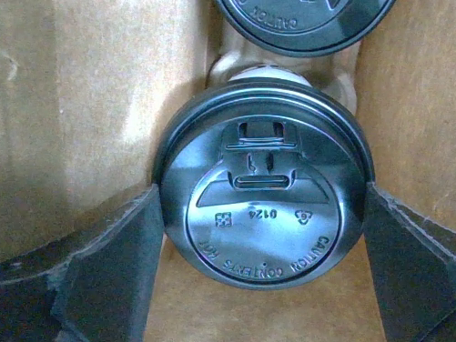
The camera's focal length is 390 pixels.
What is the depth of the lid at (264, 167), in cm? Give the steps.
Real size ~ 7.4 cm
Edge pixels: (237, 286), (285, 80)
Size in pixels = sqrt((285 - 237)**2 + (286 - 80)**2) = 212 px
Distance from the camera = focal length * real size / size in pixels = 390 * 7.4 / 212 = 13.6 cm
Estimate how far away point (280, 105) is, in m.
0.136
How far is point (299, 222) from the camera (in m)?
0.134
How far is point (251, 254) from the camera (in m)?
0.135
